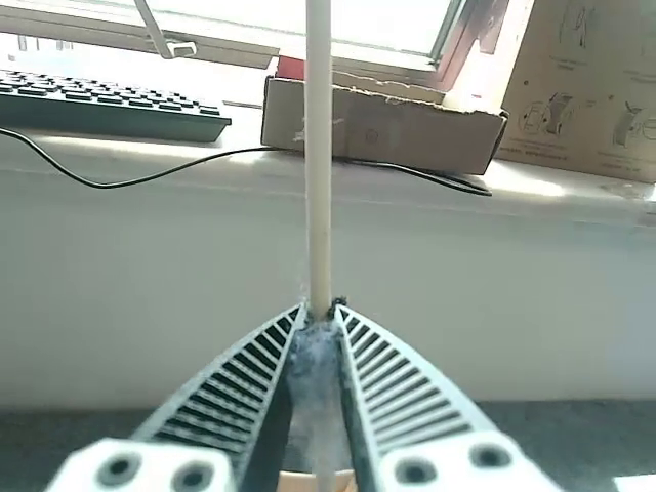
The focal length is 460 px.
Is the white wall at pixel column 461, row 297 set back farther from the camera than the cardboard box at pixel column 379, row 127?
yep
